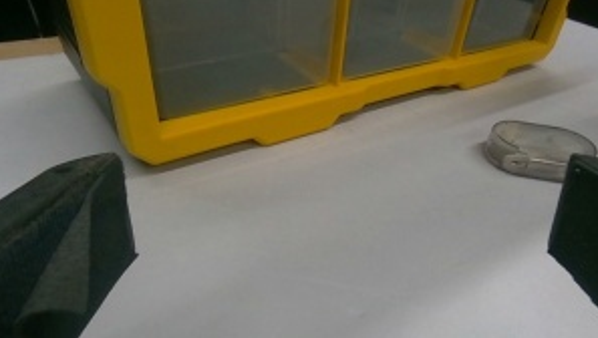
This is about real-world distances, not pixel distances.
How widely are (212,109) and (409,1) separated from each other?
15.1 centimetres

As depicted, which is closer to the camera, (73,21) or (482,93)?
(73,21)

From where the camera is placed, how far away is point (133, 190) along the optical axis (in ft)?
0.76

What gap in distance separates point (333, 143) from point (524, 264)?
13.3 centimetres

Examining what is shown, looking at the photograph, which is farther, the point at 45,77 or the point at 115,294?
the point at 45,77

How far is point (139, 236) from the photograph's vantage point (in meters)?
0.20

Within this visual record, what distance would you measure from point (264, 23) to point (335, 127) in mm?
88

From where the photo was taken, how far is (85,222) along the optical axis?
0.250ft

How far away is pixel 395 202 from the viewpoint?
9.27 inches

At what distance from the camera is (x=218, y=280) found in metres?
0.18

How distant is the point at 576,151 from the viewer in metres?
0.26

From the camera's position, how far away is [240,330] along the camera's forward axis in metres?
0.16

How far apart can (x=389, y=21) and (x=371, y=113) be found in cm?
6.4

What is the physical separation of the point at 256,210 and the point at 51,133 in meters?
0.14

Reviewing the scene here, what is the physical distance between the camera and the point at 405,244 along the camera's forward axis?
20.8 cm

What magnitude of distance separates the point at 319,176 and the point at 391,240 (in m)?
0.06

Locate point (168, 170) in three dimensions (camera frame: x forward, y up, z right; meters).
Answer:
(0.248, -0.001, -0.072)

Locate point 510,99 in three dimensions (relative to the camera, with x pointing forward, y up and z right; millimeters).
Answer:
(358, 58, 176)

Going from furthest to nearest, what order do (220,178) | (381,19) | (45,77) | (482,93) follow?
(482,93) → (45,77) → (381,19) → (220,178)

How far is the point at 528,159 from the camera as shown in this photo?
0.26 meters

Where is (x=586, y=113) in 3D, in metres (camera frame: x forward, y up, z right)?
(0.345, 0.045, 0.235)

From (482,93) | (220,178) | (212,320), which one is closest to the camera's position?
(212,320)

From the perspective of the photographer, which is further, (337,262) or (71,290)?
(337,262)
